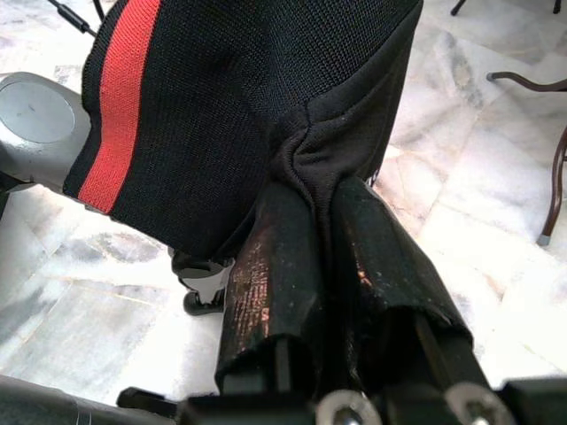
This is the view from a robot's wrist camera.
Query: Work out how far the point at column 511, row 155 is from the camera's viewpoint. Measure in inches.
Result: 41.8 in
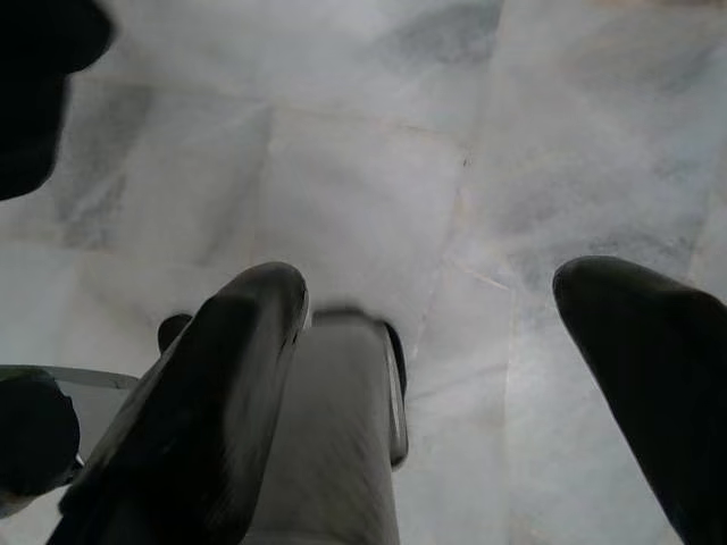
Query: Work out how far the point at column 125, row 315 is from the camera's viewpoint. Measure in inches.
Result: 25.3 in
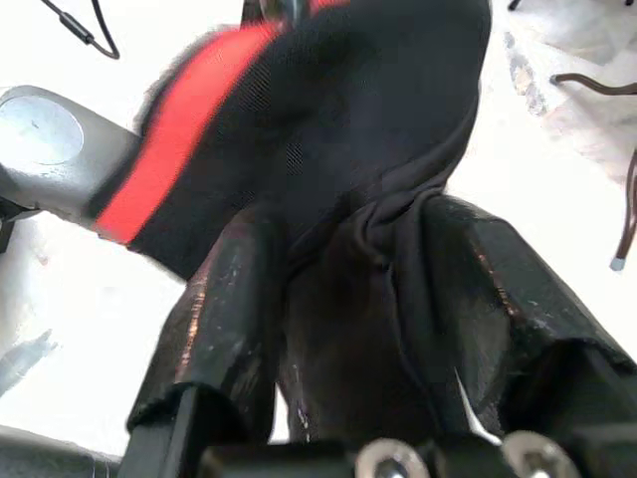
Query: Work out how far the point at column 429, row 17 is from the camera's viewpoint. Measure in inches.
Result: 4.0 in
